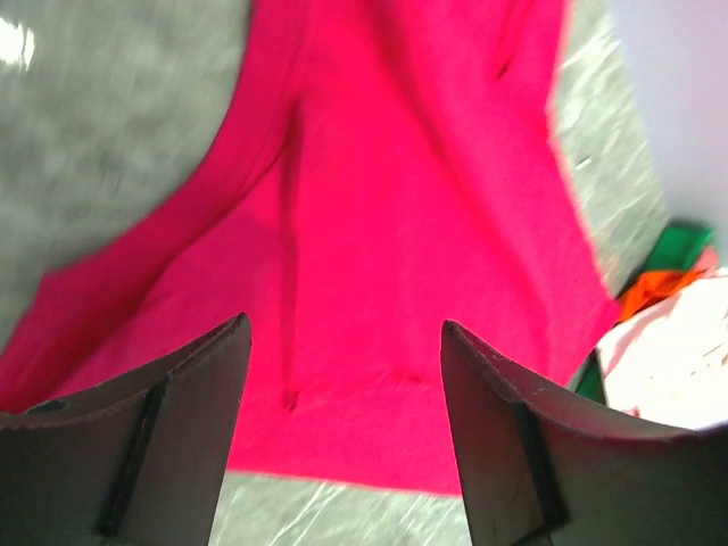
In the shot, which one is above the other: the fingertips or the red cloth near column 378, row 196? the red cloth near column 378, row 196
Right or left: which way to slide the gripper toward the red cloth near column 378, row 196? right
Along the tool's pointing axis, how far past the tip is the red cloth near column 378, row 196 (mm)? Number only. 122
